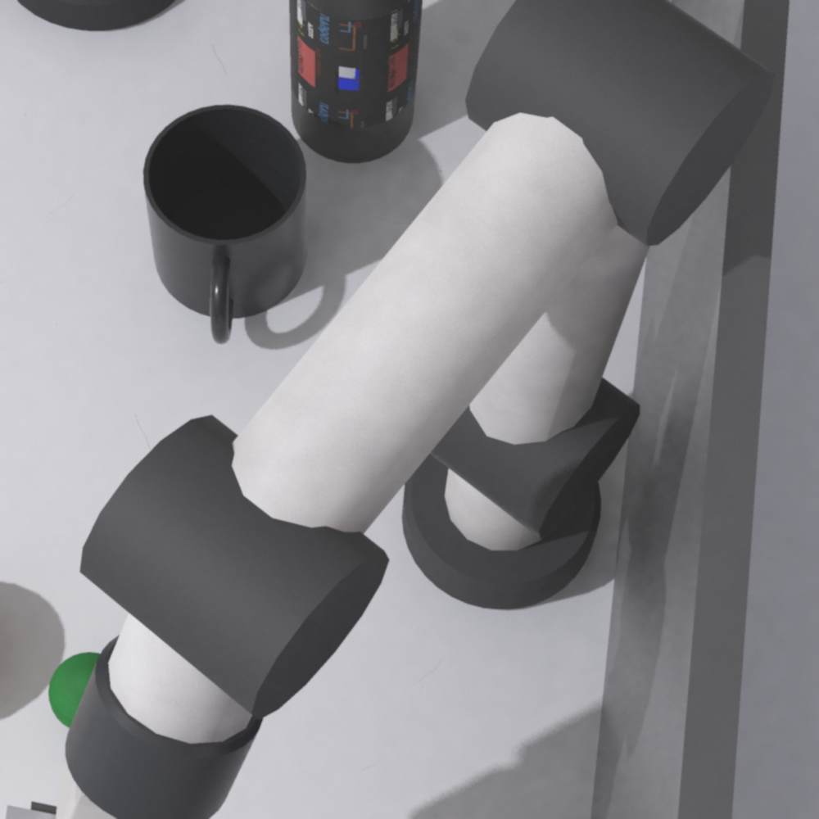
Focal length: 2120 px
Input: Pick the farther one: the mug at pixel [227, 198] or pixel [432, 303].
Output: The mug at pixel [227, 198]
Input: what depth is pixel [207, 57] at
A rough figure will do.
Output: 1.3m
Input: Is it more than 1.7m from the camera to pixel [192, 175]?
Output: No
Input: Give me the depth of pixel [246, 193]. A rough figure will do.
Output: 1.3m
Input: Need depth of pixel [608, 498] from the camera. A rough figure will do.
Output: 1.2m
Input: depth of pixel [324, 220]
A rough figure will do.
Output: 1.3m
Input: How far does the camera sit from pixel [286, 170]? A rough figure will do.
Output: 1.2m
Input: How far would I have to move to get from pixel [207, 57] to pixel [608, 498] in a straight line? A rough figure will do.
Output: 0.4m
